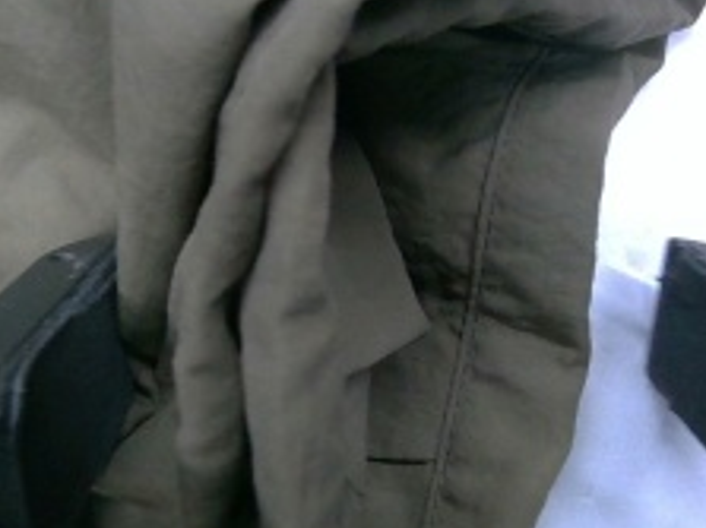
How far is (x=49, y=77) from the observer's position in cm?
13.7

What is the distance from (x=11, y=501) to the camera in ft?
0.214

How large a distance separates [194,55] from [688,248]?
70 millimetres

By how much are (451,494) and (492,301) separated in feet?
0.094

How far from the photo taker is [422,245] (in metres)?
0.106

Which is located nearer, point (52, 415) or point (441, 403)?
point (52, 415)

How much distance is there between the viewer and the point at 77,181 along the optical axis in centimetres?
13.7

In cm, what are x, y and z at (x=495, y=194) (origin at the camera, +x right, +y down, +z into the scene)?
(2.1, -1.1, 10.4)

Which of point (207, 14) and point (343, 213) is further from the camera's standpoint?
point (343, 213)

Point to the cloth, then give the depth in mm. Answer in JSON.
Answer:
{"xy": [362, 270], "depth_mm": 95}

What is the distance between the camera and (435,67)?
10.7cm

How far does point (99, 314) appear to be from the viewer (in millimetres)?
85

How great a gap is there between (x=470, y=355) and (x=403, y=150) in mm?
33

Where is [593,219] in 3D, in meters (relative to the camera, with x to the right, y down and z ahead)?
(0.035, -0.007, 0.101)

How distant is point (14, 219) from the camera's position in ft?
0.437

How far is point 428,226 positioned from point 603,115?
3.1cm

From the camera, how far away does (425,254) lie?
10.6cm
